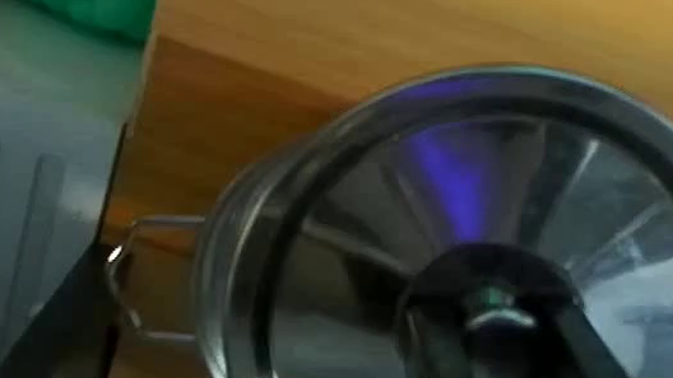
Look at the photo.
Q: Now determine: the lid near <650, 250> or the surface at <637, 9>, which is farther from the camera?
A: surface at <637, 9>
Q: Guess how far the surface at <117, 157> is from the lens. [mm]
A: 267
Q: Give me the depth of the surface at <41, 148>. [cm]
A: 26
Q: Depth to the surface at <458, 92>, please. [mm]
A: 175
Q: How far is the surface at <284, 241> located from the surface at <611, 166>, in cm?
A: 6
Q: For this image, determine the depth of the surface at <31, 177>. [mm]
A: 268
